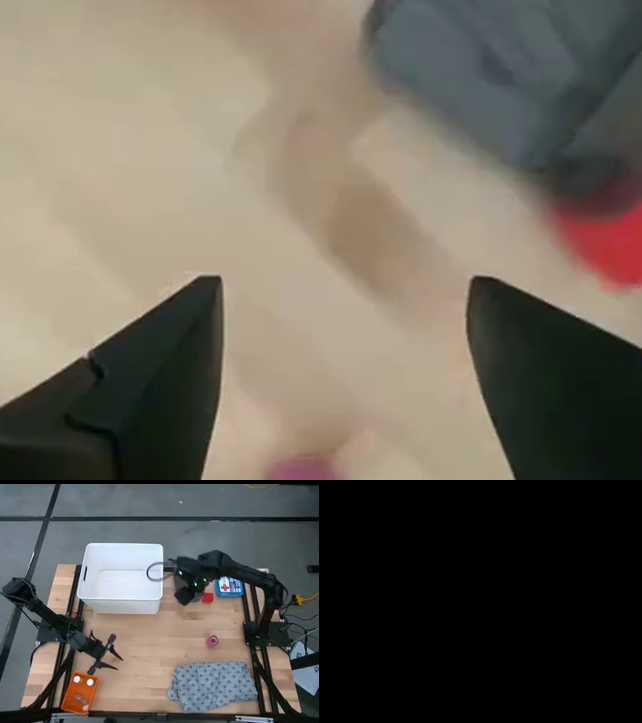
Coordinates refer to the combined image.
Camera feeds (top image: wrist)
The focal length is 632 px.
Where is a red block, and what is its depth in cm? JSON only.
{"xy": [627, 233], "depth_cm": 30.6}
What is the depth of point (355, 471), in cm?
35.3
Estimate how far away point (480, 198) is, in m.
0.34
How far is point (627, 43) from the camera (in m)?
0.33
